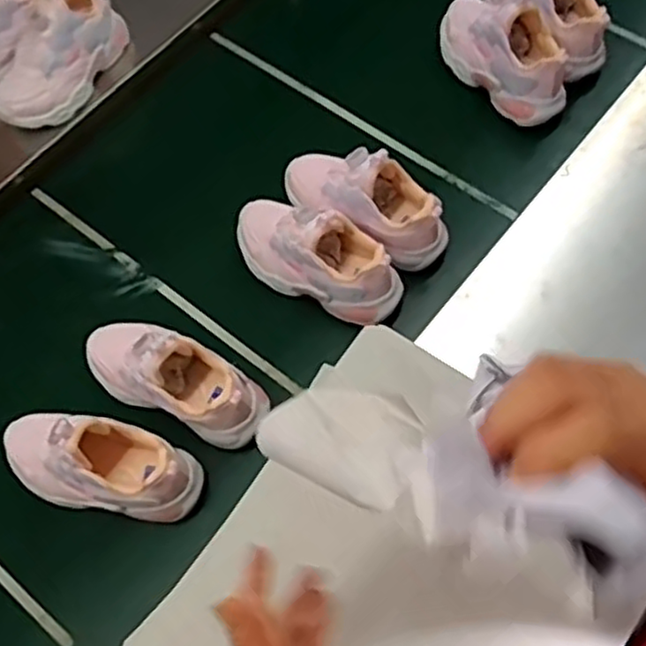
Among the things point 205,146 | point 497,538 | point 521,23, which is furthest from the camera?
point 205,146

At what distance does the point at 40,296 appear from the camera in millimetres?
797

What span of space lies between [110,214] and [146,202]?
0.148 ft

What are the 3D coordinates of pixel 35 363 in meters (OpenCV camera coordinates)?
(-0.304, 0.044, 0.763)

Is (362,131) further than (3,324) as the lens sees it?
Yes

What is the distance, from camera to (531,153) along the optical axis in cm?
84.8

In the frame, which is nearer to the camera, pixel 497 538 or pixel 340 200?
pixel 497 538

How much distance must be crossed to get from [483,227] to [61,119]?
51.8 centimetres

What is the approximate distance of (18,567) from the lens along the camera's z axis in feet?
2.204

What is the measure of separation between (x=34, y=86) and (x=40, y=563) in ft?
1.739

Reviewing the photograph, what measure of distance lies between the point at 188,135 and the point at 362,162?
0.967 feet

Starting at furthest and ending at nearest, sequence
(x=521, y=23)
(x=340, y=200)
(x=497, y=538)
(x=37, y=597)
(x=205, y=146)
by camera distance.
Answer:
(x=205, y=146), (x=521, y=23), (x=340, y=200), (x=37, y=597), (x=497, y=538)

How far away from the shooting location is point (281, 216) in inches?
29.40

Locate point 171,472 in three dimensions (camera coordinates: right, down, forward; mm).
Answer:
(-133, 133, 622)

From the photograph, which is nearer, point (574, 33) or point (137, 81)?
point (574, 33)

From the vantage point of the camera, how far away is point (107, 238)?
2.758 ft

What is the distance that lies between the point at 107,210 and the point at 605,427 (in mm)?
772

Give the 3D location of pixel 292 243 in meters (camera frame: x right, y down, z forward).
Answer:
(-0.029, -0.078, 0.710)

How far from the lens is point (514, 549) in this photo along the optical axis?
21.0 cm

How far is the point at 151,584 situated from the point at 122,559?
0.038 meters

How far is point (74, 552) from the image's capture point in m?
0.667

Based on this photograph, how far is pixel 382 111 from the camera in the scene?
882mm

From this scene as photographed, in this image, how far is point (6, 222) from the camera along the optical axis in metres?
0.860
